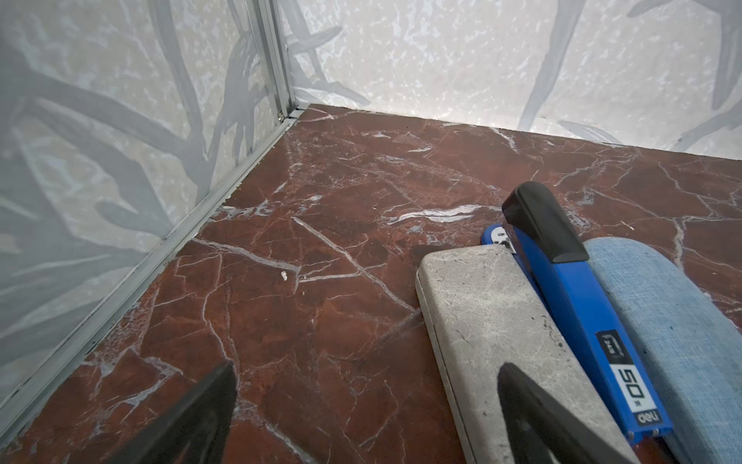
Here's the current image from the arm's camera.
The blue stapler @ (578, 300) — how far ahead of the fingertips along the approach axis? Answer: 5.5 cm more.
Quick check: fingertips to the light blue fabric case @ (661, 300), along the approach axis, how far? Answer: 6.1 cm ahead.
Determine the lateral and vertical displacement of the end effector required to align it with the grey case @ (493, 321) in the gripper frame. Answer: To line the gripper up with the grey case @ (493, 321) in its own frame, it should move 7.4 cm to the right and 2.5 cm down.
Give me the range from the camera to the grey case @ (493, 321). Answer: 15.2 cm or so.
